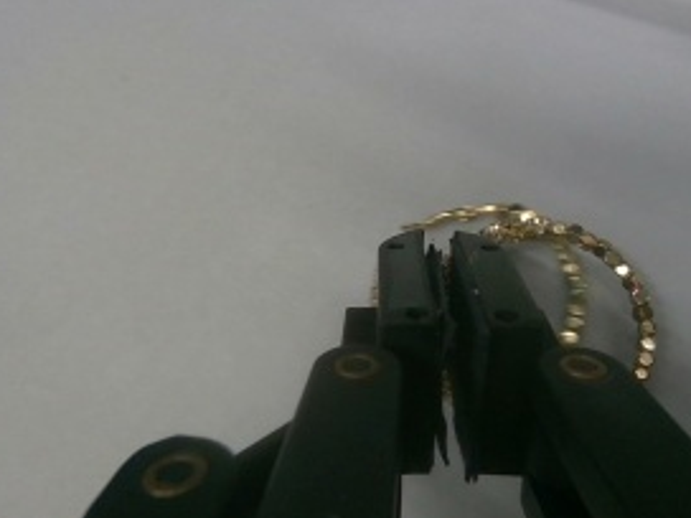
Of pixel (372, 252) and pixel (189, 107), which has the smaller depth?

pixel (372, 252)

Of pixel (92, 471) and pixel (57, 1), which has the smaller depth?

pixel (92, 471)

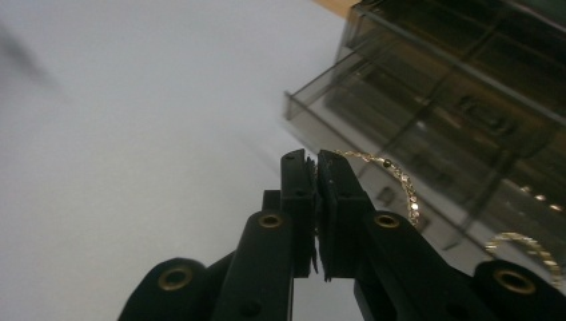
Of pixel (362, 74) and pixel (227, 110), which has the smaller depth?

pixel (362, 74)

Of the smoked-plastic drawer box at (461, 100) and pixel (38, 175), which has the smaller depth?

the smoked-plastic drawer box at (461, 100)

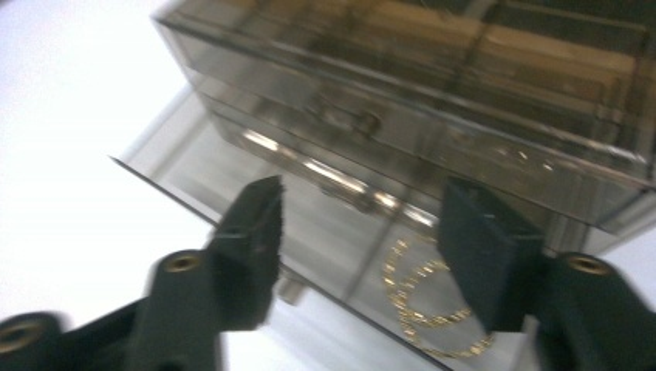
Of pixel (639, 164) and the small metal knob at (364, 121), which has the smaller depth?

pixel (639, 164)

Of pixel (299, 129) and the organizer at (432, 93), which has the smaller depth?

the organizer at (432, 93)

